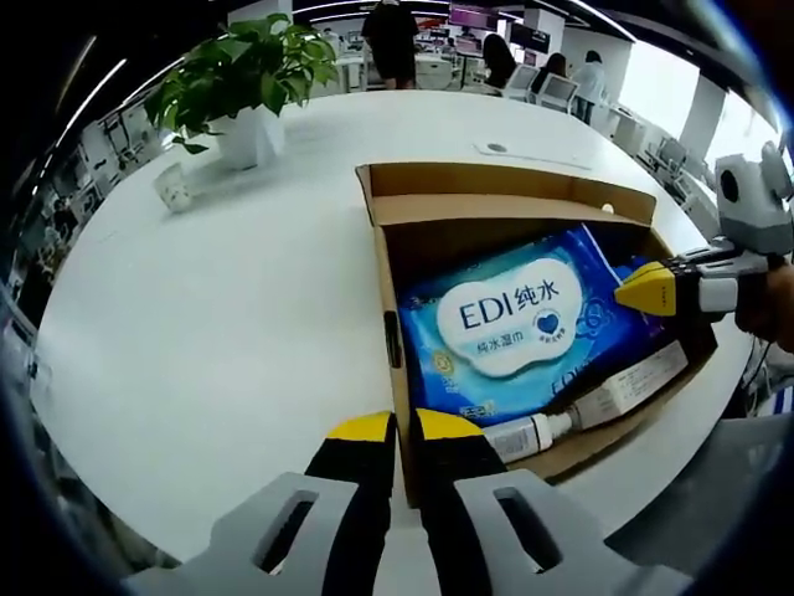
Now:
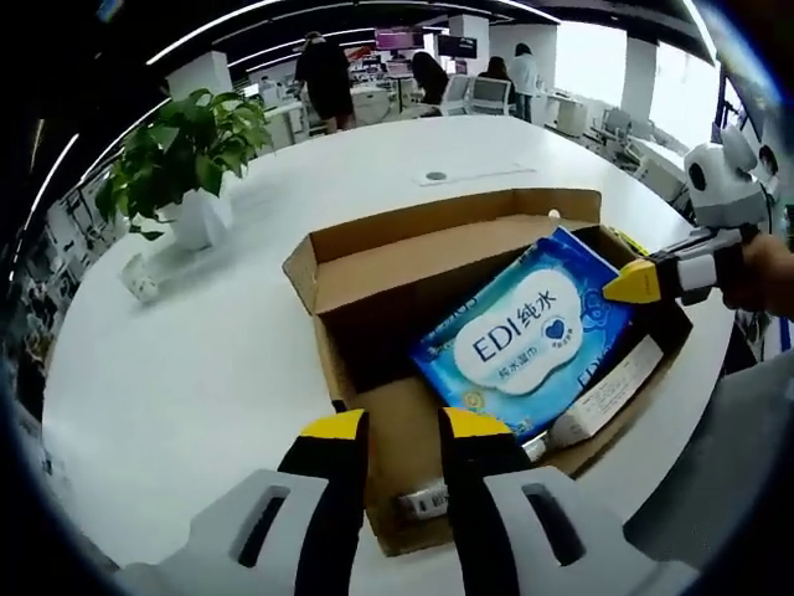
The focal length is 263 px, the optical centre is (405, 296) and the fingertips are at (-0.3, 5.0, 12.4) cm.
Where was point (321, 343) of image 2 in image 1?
[381, 251]
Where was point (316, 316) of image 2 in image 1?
[379, 226]
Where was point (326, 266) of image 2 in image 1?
[380, 198]
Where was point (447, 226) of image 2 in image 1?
[501, 192]
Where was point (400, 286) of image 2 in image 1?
[457, 219]
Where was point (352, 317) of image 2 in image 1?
[400, 239]
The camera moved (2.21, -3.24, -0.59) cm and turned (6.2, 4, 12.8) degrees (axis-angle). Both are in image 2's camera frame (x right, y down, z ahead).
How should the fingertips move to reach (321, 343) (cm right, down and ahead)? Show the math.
Same point in image 1: (381, 251)
Lens distortion: small
Corrected for the turn = (381, 251) rotated by (-6.2, -4, -12.8) degrees = (357, 288)
Shift in y = 288 - 343 = -55 px
Pixels from centre = 288 - 296 = -8 px
Depth = (focal length * move down - pixels from centre * move ahead) / shift = (263 * (-3.24) - (-8) * (-0.59)) / (-55) = (-852.12 - 4.72) / (-55) = -856.84 / (-55) = 15.6 cm
Right of the camera: about -5.2 cm
Down from the camera: about 2.9 cm
From the fingertips = (right, down, depth) - fingertips = (-5.2, 2.9, 15.6) - (-0.3, 5.0, 12.4) = (-4.9, -2.1, 3.2) cm
Between the fingers? no
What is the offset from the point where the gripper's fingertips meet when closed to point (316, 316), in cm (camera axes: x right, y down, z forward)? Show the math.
Same point in image 1: (379, 226)
Lens distortion: small
Corrected for the turn = (379, 226) rotated by (-6.2, -4, -12.8) degrees = (350, 264)
Shift in y = 264 - 316 = -52 px
Pixels from centre = 264 - 296 = -32 px
Depth = (focal length * move down - pixels from centre * move ahead) / shift = (263 * (-3.24) - (-32) * (-0.59)) / (-52) = (-852.12 - 18.88) / (-52) = -871 / (-52) = 16.8 cm
Right of the camera: about -5.9 cm
Down from the camera: about 1.3 cm
From the fingertips = (right, down, depth) - fingertips = (-5.9, 1.3, 16.8) - (-0.3, 5.0, 12.4) = (-5.6, -3.7, 4.4) cm
Between the fingers? no
